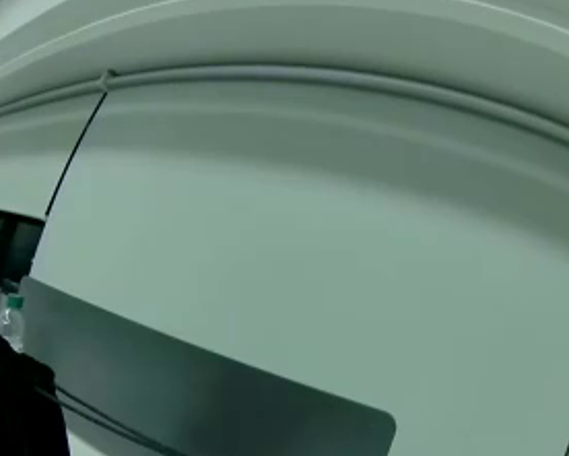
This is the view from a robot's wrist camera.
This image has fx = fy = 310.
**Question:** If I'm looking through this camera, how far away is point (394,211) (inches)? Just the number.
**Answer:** 27.6

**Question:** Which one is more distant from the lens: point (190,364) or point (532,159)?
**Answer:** point (532,159)

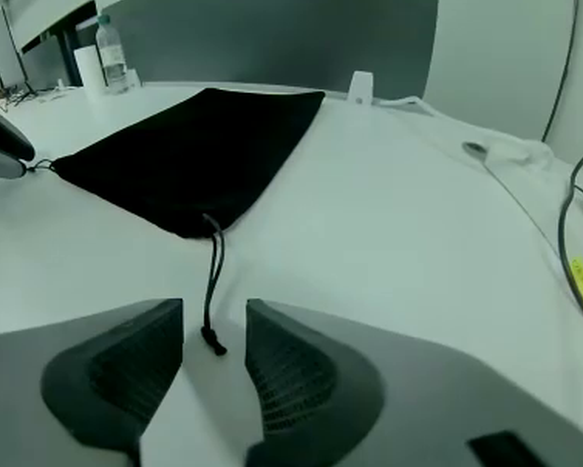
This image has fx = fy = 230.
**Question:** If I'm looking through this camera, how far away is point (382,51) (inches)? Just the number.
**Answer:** 12.4

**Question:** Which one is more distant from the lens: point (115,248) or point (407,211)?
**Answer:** point (407,211)

